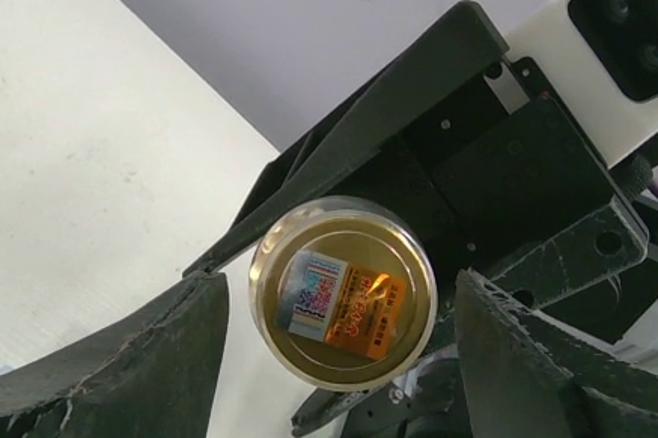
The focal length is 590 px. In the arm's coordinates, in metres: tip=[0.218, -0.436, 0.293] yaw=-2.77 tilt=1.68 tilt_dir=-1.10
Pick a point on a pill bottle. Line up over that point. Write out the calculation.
Pill bottle: pixel (342, 277)
Spot straight below the gripper: (338, 283)
Gap right in the image ≈ -0.010 m
Gap up in the image ≈ -0.012 m
Image right, in the arm's axes = (cos(yaw), sin(yaw)) = (cos(-2.77), sin(-2.77)) = (-0.932, -0.363)
Image up, in the arm's axes = (-sin(yaw), cos(yaw)) = (0.363, -0.932)
Move = gap right * image right + gap up * image up = -0.010 * (-0.932, -0.363) + (-0.012) * (0.363, -0.932) = (0.005, 0.015) m
New position = tip + move = (0.218, -0.436) + (0.005, 0.015) = (0.223, -0.421) m
Distance to move = sqrt(0.005^2 + 0.015^2) = 0.016 m
Already lined up (within 0.02 m)? 0.016 < 0.02, so yes
